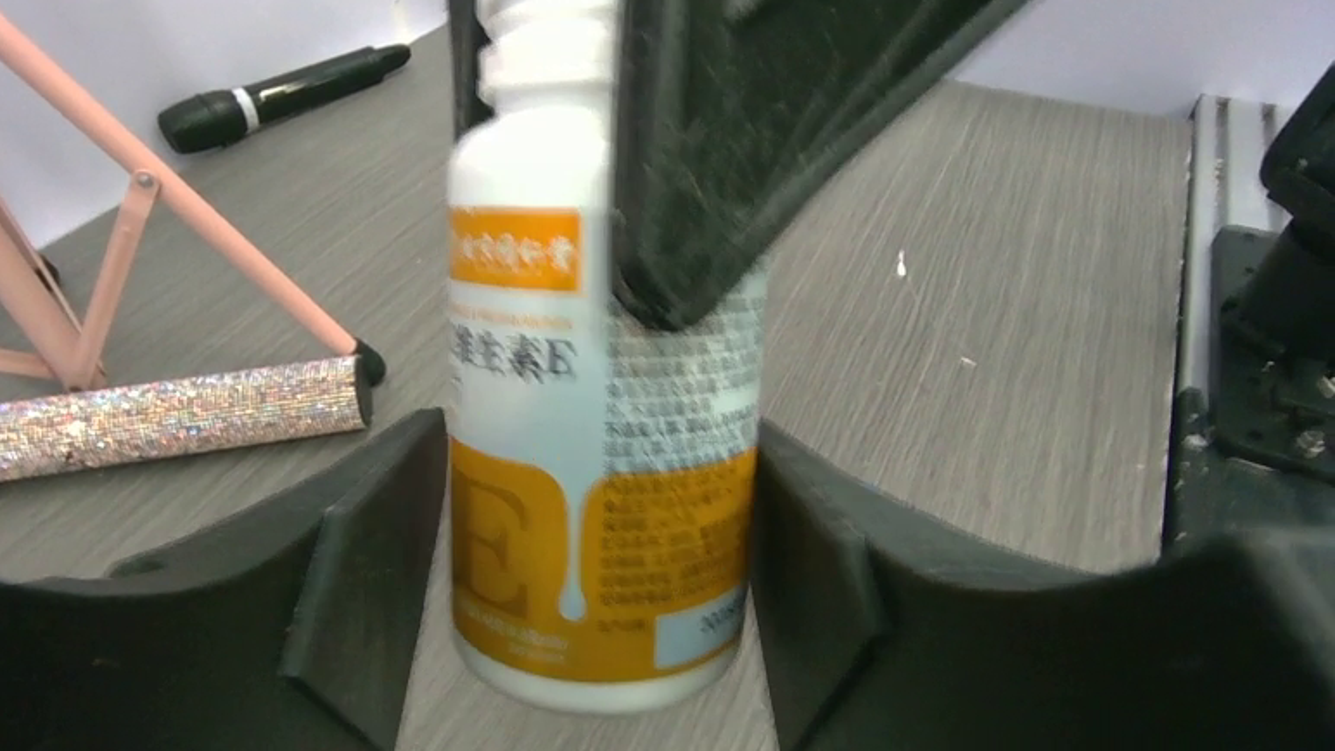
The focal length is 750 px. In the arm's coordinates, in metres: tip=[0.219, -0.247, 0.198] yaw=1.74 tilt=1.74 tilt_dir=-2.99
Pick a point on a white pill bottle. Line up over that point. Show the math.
White pill bottle: at (604, 417)
Where the gripper would land: (585, 429)
Error right in the picture ≈ 0.006 m
Error up in the picture ≈ -0.035 m
Picture right, in the arm's axes = (cos(yaw), sin(yaw)) = (cos(1.74), sin(1.74)) = (-0.168, 0.986)
Picture up, in the arm's axes = (-sin(yaw), cos(yaw)) = (-0.986, -0.168)
Move = error right · picture right + error up · picture up = 0.006 · (-0.168, 0.986) + (-0.035) · (-0.986, -0.168) = (0.034, 0.012) m
Goal = tip + move = (0.219, -0.247) + (0.034, 0.012) = (0.253, -0.235) m
Length of the move = √(0.034² + 0.012²) = 0.036 m
Lined up before the move (within 0.02 m)? 0.036 ≥ 0.02, so no
